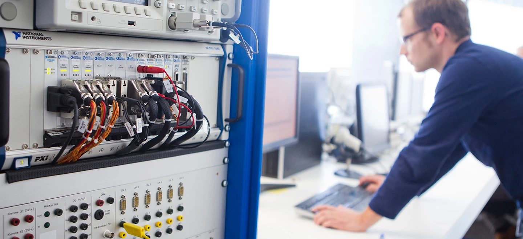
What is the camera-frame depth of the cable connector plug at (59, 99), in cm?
62.3
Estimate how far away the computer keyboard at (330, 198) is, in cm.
152.1
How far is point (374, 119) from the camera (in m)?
2.080
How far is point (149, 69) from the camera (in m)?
0.738
